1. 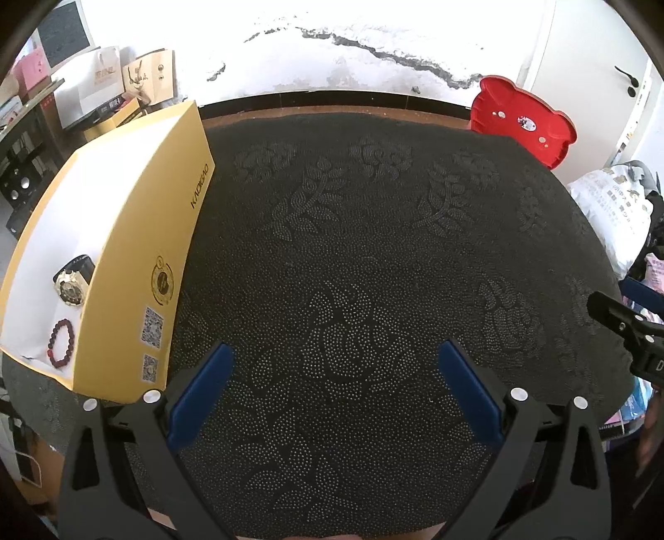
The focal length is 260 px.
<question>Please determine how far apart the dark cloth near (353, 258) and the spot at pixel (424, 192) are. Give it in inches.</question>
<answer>5.5 inches.</answer>
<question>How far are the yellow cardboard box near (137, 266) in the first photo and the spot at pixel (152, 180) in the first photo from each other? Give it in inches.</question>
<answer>2.9 inches.</answer>
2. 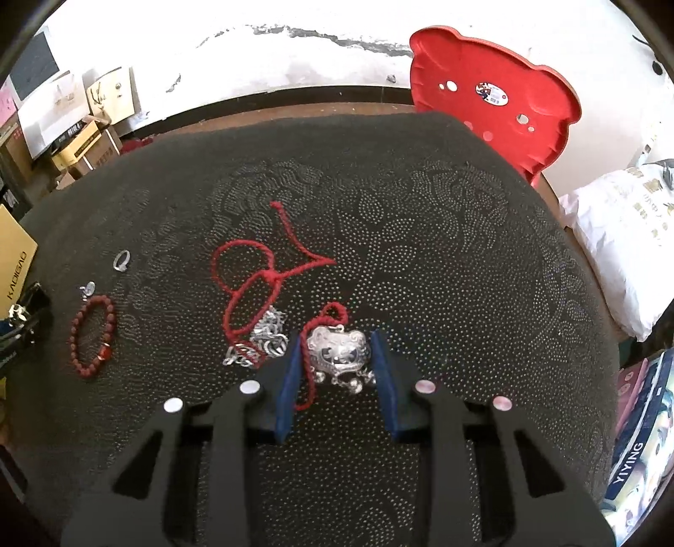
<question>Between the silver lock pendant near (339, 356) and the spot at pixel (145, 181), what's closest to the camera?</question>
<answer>The silver lock pendant near (339, 356).</answer>
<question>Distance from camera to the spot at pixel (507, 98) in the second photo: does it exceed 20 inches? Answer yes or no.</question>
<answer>No.</answer>
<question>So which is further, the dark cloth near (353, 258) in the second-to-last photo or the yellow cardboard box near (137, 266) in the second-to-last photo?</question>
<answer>The dark cloth.</answer>
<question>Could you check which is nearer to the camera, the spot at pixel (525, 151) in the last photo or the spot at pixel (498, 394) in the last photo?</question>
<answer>The spot at pixel (498, 394) in the last photo.</answer>
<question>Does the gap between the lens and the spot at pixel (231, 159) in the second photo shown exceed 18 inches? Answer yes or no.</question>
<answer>No.</answer>
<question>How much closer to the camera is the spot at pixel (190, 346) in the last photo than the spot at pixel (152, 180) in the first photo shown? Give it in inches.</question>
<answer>1.3 inches.</answer>
